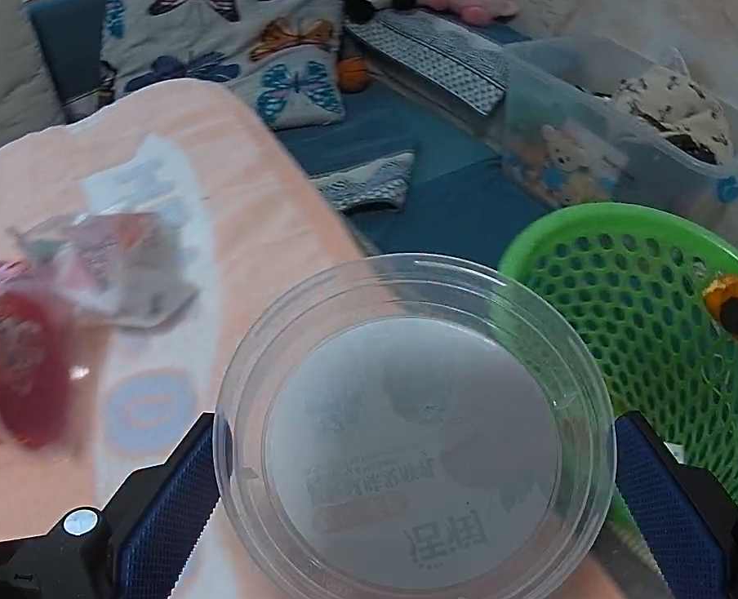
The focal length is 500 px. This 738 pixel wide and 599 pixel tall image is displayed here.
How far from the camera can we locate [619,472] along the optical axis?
10.3cm

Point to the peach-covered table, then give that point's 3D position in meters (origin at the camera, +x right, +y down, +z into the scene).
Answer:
(11, 182), at (-0.346, -0.106, 0.382)

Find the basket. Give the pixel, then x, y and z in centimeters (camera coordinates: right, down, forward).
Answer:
(655, 329), at (26.4, 3.0, 41.2)

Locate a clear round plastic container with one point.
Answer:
(415,451)

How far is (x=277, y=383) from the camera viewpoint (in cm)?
12.0

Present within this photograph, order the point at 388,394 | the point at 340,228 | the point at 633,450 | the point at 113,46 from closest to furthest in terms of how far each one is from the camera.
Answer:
the point at 633,450 → the point at 388,394 → the point at 340,228 → the point at 113,46

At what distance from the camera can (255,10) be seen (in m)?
1.00

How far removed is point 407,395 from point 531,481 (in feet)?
0.12

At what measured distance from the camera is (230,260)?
0.32m

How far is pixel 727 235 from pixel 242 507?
1.02m

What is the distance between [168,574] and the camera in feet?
0.26

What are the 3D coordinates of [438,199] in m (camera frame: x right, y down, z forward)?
(0.120, -0.173, 0.854)

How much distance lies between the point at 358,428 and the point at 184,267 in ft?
0.78

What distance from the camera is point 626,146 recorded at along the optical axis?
0.64 meters

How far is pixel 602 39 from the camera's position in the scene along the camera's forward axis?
0.85 m

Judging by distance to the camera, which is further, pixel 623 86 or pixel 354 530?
pixel 623 86

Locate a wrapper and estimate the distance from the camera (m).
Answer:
[125, 264], 0.265 m

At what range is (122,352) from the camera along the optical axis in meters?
0.27

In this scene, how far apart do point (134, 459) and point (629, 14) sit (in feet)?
3.46

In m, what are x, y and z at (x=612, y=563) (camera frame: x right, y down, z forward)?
(0.112, 0.127, 0.194)

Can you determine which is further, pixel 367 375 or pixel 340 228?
pixel 340 228
